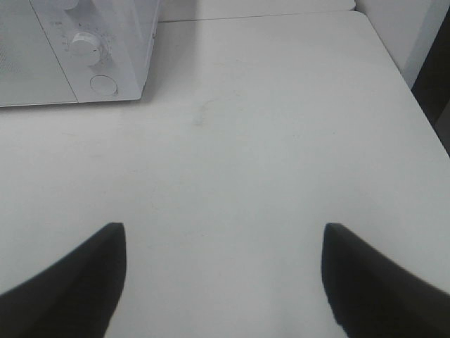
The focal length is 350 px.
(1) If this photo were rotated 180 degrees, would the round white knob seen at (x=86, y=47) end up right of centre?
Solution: yes
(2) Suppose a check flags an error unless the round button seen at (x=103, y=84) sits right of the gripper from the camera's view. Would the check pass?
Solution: no
